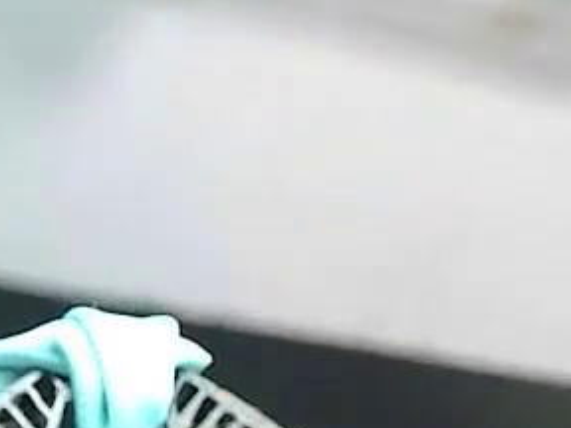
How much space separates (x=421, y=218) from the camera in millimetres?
511

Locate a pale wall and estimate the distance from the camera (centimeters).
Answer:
[129,137], 44.3 centimeters

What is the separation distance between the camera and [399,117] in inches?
18.00

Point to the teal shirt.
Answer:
(117, 355)

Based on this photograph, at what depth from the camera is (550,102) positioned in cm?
46.1

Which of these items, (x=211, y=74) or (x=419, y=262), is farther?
(x=419, y=262)

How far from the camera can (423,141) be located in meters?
0.47

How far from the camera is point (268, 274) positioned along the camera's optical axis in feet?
1.74

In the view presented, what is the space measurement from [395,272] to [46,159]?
21.6cm

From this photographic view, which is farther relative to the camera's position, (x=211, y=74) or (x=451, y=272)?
(x=451, y=272)

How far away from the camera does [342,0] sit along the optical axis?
403mm

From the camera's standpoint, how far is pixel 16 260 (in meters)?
0.51

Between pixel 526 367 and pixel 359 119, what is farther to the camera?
pixel 526 367

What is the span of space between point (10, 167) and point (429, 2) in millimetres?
217

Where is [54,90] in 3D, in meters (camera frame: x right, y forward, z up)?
(-0.109, 0.416, 0.059)

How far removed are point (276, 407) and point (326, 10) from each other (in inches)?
9.31

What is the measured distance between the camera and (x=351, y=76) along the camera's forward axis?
1.422 ft

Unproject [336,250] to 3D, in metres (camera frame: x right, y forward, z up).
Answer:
(0.028, 0.521, -0.021)

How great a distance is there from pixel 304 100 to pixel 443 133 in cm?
7.6
